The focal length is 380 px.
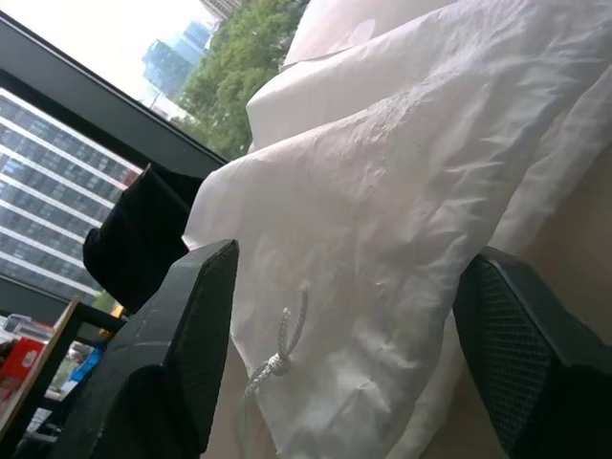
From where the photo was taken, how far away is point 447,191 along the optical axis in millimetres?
86

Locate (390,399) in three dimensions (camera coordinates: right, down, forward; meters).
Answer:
(0.018, 0.037, 0.082)

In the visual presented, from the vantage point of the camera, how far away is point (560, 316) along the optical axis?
0.07 meters

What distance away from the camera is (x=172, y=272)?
0.258ft

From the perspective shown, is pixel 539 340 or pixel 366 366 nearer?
pixel 539 340

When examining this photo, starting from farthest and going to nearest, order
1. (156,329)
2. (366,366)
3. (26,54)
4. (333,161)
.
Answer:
(26,54), (333,161), (366,366), (156,329)

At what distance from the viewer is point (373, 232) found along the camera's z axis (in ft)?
0.33

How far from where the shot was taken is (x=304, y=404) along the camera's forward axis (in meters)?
0.11

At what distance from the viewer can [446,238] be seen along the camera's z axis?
81mm

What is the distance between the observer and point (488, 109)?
0.09 meters

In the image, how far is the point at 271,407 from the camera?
12.1 cm

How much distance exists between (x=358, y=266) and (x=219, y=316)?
4.4cm

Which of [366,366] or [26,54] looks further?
[26,54]

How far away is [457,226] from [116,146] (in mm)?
942

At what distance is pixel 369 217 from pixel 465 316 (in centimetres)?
3.7

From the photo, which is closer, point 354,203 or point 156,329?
point 156,329

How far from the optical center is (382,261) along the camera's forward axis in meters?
0.10

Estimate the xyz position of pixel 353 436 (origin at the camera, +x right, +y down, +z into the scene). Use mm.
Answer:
(11, 48, 86)

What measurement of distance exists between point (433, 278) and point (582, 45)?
6.1 cm

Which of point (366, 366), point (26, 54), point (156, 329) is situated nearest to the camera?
point (156, 329)

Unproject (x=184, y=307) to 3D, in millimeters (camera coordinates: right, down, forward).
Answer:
(-22, 14, 67)

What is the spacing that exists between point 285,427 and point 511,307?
2.93 inches

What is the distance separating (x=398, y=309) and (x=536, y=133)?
0.160 ft
